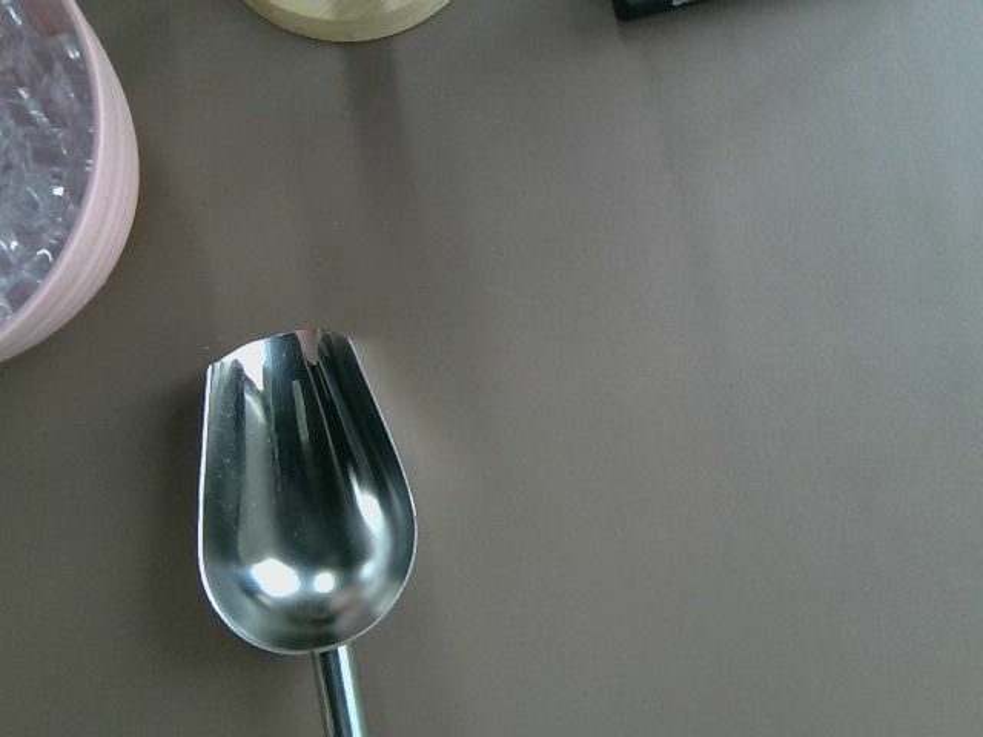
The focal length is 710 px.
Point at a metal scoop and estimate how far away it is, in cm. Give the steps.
Pixel: (307, 492)
Edge pixels: (198, 533), (417, 533)
Apparent size = 417 - 198 = 219 px
Physical size: about 9.8 cm
Distance from the camera = focal length * physical size / apparent size = 710 * 9.8 / 219 = 31.8 cm
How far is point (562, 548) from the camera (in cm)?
35.2
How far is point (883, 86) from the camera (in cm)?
36.0
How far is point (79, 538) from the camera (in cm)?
35.2
